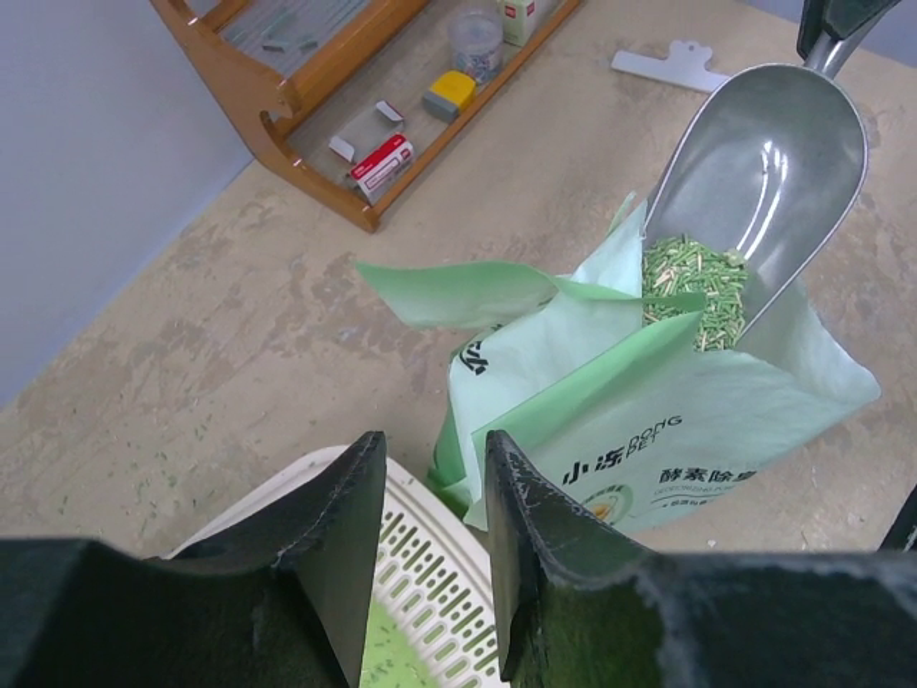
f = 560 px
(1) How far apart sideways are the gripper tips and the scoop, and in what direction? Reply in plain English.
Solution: Close to 15.5 cm right.
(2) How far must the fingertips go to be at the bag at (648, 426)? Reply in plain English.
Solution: It's 14.1 cm.
